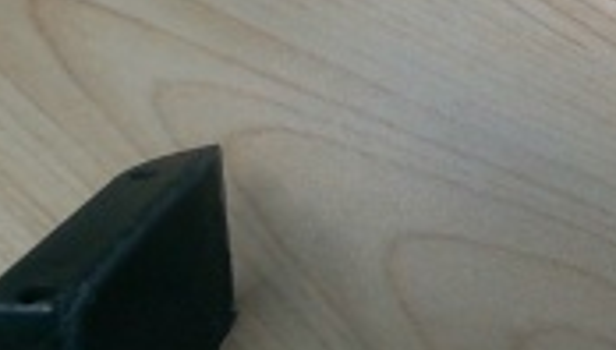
Is it pixel column 175, row 129 or pixel column 196, row 157 that's closer to the camera? Answer: Pixel column 196, row 157.
Between pixel column 15, row 182 and pixel column 125, row 291, which is further from where the shot was taken? Answer: Pixel column 15, row 182.
Camera-to-pixel column 115, row 224 range? (Unit: cm) Answer: 7.4 cm.
Next: pixel column 125, row 54 or pixel column 341, row 295, which is closer to the camera? Answer: Pixel column 341, row 295.
how far between pixel column 15, row 182 and pixel column 341, row 295
(Unit: cm) Answer: 5.1 cm.
Can you estimate how far pixel column 125, row 54 is from pixel column 175, row 129? (Unit: cm) Answer: 1.7 cm.
